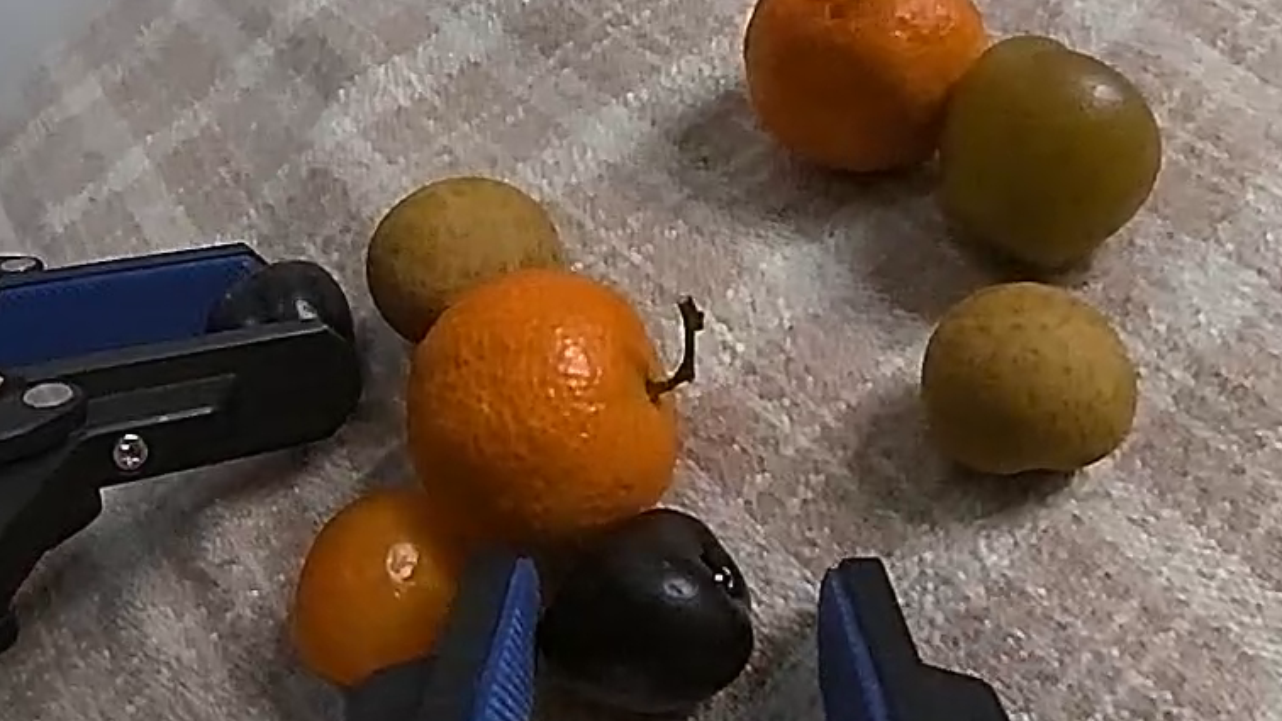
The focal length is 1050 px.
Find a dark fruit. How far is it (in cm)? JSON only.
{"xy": [643, 625], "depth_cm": 11.3}
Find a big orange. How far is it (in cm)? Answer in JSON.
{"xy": [860, 34], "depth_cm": 14.8}
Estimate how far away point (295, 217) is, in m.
0.193
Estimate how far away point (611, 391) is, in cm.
12.3
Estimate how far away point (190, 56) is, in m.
0.240
